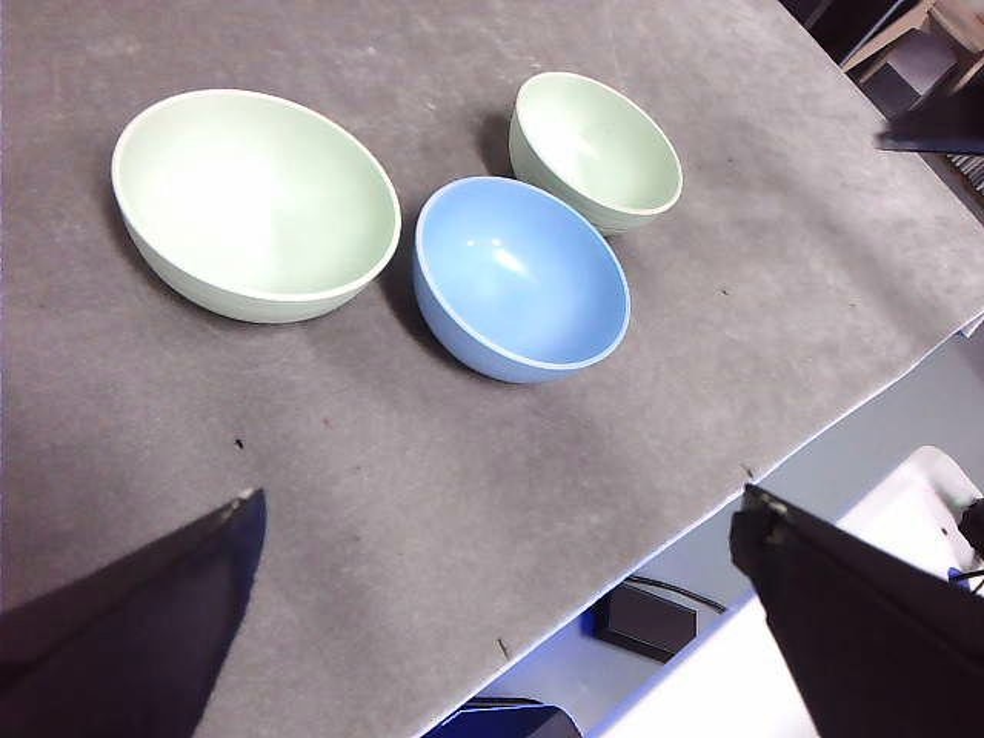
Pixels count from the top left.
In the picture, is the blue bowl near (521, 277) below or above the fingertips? above
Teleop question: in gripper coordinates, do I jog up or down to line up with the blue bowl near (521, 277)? down
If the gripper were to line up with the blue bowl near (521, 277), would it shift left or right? right
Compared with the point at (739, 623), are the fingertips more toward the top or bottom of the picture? top
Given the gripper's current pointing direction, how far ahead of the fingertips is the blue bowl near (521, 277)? roughly 341 millimeters
